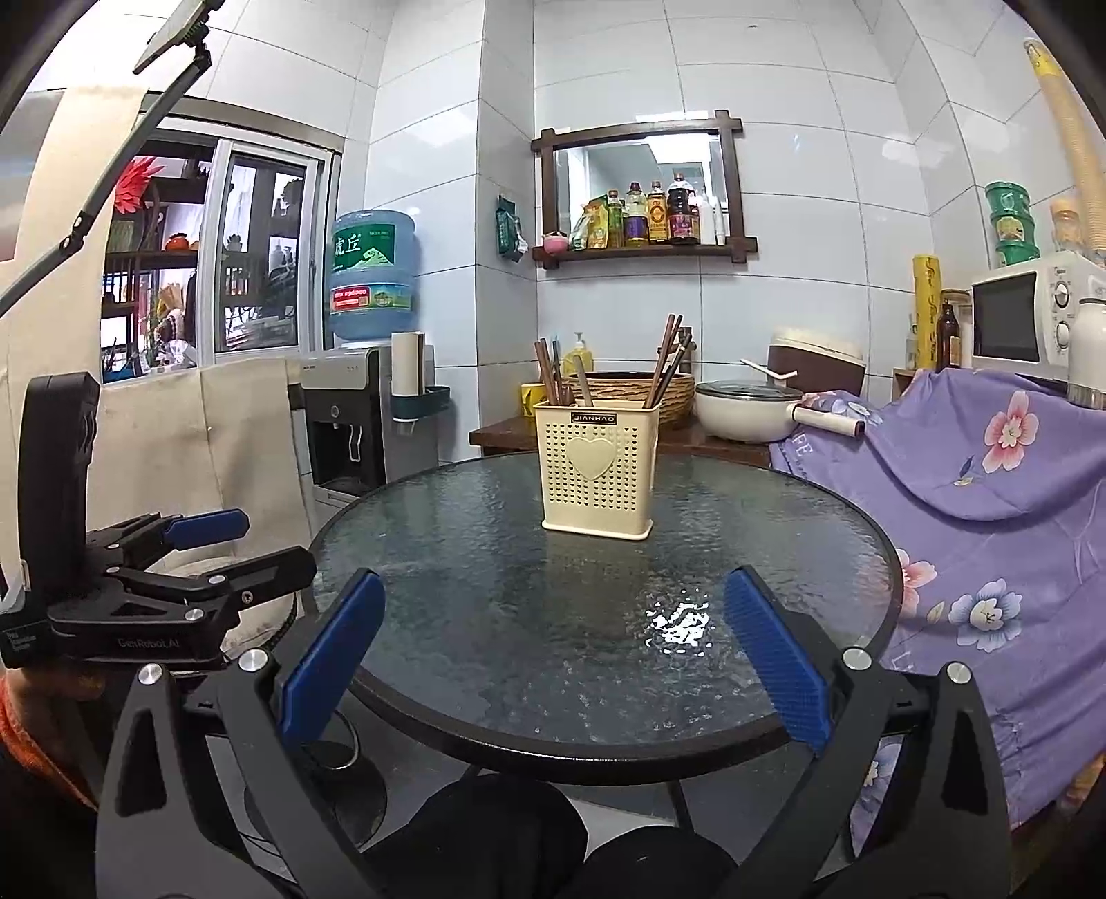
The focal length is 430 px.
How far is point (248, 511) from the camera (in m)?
1.00
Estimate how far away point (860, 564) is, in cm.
37.6
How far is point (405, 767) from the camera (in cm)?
77.2
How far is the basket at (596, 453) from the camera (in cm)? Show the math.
Real size ≈ 13.4 cm
Opposite edges: (540, 465), (653, 471)
Size in the image = √((653 - 540)² + (471 - 465)²) = 113 px
Distance from the camera = focal length · real size / size in the image = 430 · 13.4 / 113 = 51.0 cm
